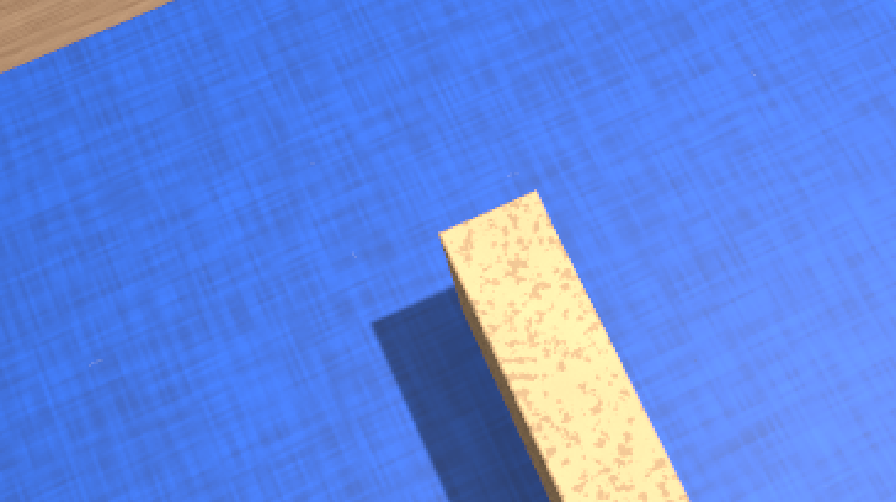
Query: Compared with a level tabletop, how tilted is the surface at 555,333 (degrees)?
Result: 0°.
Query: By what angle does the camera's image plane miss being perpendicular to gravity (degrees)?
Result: 20°.
